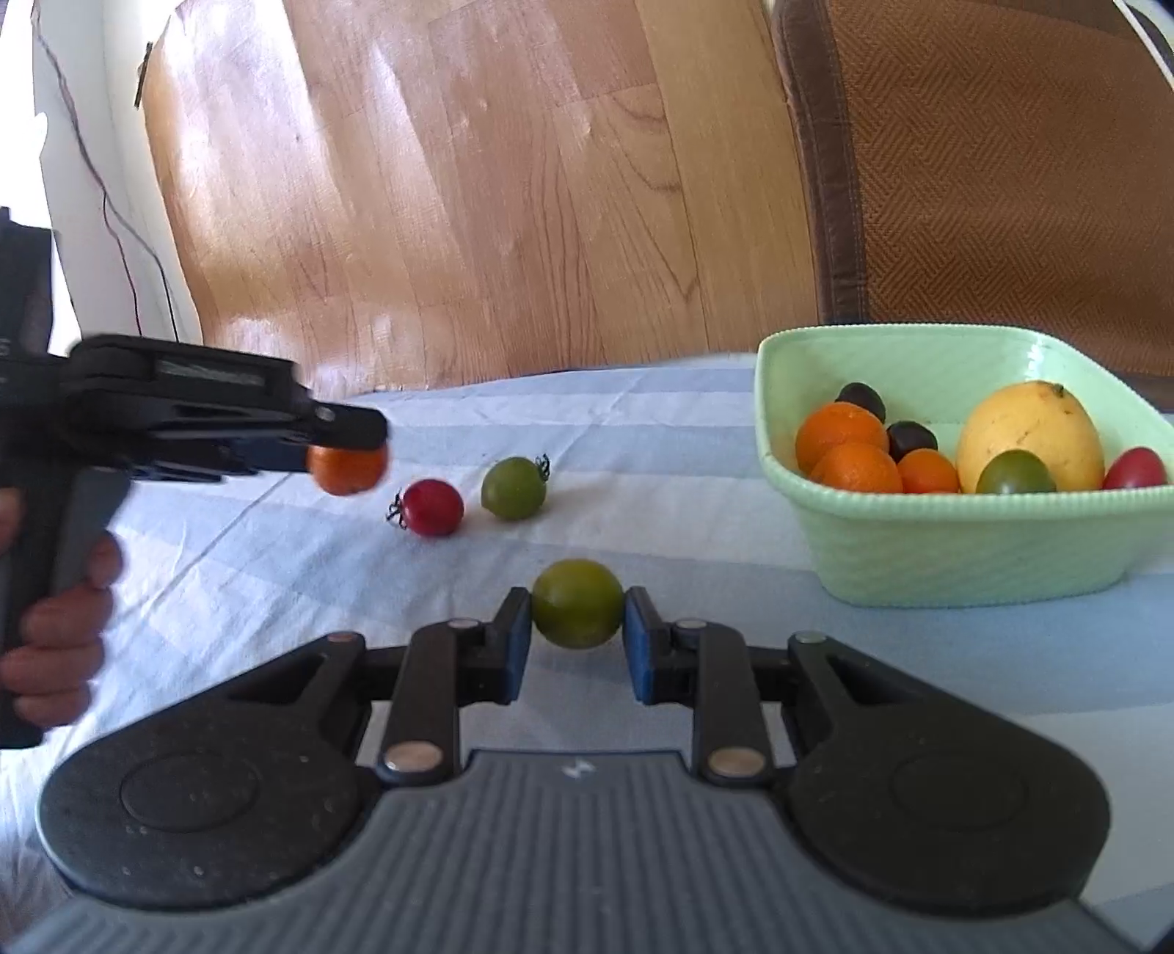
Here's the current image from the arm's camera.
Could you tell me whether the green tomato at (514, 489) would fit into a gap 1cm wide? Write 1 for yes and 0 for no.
0
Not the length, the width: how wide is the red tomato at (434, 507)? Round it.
Around 3cm
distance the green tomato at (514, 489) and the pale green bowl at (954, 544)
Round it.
Around 18cm
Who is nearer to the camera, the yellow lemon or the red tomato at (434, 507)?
The yellow lemon
